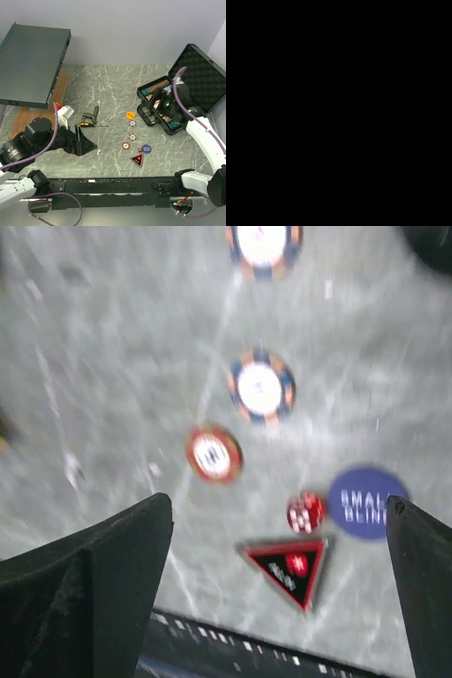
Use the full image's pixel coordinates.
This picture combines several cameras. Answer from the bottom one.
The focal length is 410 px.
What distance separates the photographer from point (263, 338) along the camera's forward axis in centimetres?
22.5

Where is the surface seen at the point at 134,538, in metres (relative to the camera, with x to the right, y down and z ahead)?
(-0.025, 0.024, 0.118)

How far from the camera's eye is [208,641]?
0.347 meters

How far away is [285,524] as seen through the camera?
264mm

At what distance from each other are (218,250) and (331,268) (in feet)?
0.208

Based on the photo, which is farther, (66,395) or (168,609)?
(168,609)

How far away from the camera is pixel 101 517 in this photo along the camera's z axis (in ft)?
1.158

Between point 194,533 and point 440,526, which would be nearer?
point 440,526

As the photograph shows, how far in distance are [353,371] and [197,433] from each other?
10.8 cm

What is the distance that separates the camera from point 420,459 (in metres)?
0.205

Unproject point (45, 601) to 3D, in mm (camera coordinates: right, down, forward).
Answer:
(-32, 27, 79)

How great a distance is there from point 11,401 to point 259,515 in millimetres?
220

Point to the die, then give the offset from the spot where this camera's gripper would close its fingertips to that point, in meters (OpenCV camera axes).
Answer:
(305, 511), offset (0.030, 0.018, 0.096)

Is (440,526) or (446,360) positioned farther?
(446,360)

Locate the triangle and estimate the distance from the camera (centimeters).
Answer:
(289, 568), 26.8 centimeters

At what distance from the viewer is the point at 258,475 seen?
0.853ft

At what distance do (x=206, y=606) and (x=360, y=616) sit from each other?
0.126 m

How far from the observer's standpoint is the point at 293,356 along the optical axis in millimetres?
220

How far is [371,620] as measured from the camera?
10.24 inches
